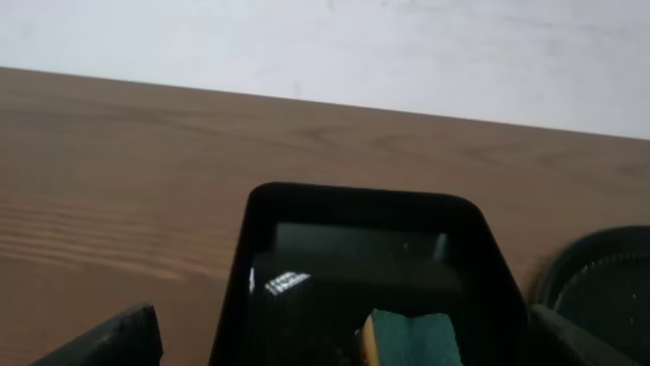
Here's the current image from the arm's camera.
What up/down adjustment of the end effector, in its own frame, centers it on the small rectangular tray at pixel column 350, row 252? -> down: 14.2 centimeters
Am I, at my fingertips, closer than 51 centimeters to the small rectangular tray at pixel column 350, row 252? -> yep
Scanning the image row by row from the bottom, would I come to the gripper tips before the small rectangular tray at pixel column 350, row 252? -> yep
